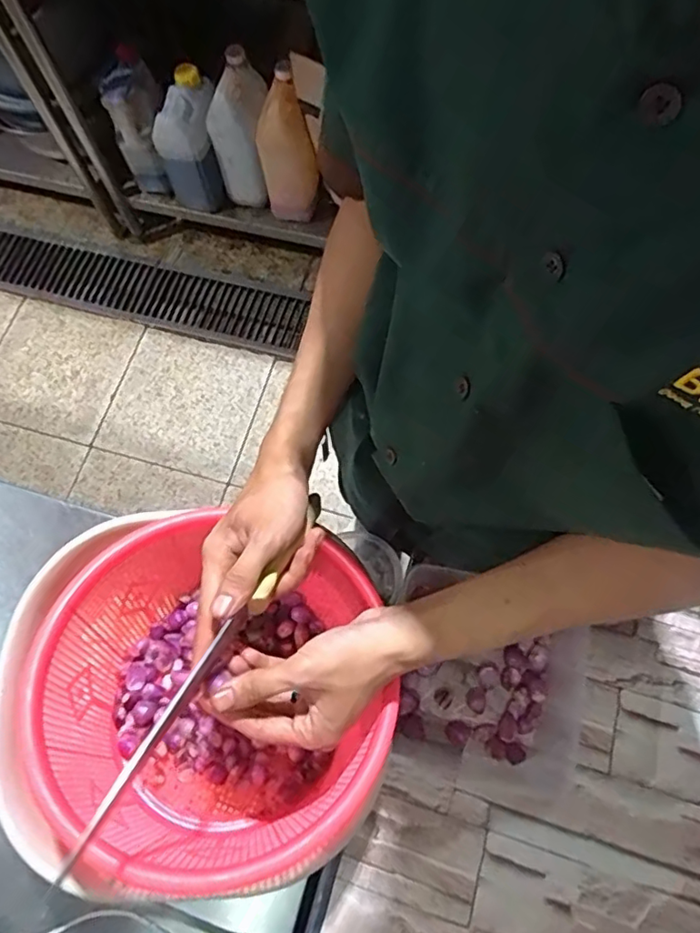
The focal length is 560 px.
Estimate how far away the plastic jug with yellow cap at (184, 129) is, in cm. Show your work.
Edge pixels: (182, 63), (199, 211)
Real size ~ 38.4 cm
Size in pixels = sqrt((199 - 182)**2 + (211 - 63)**2) = 149 px
Depth = focal length * real size / size in pixels = 560 * 38.4 / 149 = 144.3 cm
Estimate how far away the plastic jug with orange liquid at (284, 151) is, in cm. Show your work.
Edge pixels: (276, 66), (311, 219)
Real size ~ 39.0 cm
Size in pixels = sqrt((311 - 276)**2 + (219 - 66)**2) = 157 px
Depth = focal length * real size / size in pixels = 560 * 39.0 / 157 = 139.1 cm
